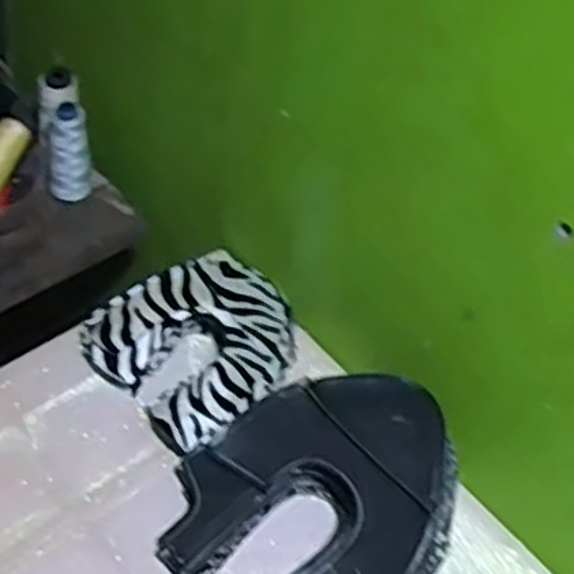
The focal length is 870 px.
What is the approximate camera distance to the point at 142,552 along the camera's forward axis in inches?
27.48

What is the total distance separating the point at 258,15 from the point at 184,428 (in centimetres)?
36.1

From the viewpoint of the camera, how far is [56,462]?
0.74 meters

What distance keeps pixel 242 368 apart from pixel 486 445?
0.708 ft

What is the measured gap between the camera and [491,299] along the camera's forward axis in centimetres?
66.9

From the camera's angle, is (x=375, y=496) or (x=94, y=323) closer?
(x=375, y=496)

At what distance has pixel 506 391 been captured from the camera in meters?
0.70

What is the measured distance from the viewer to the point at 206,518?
703 mm

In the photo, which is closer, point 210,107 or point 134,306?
point 134,306

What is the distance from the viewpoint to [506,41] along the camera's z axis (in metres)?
0.57

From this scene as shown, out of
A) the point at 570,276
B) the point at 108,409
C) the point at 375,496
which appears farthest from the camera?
the point at 108,409

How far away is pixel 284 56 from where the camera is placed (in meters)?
0.75

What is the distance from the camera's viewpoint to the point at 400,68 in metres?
0.65

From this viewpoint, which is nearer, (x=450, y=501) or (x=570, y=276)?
(x=570, y=276)

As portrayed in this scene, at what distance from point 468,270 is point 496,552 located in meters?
0.25

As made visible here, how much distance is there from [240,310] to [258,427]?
11.9 centimetres

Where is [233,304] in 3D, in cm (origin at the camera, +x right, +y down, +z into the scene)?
(-5.0, 1.7, 79.5)

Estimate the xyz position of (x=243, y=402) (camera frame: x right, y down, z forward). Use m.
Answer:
(-0.039, 0.102, 0.756)

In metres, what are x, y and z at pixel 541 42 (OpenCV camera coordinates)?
(0.152, -0.147, 0.553)

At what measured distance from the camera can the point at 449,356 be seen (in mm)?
739

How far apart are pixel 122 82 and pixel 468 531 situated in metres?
0.59

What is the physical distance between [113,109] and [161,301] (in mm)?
310

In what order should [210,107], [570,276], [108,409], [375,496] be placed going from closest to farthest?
[570,276] → [375,496] → [108,409] → [210,107]
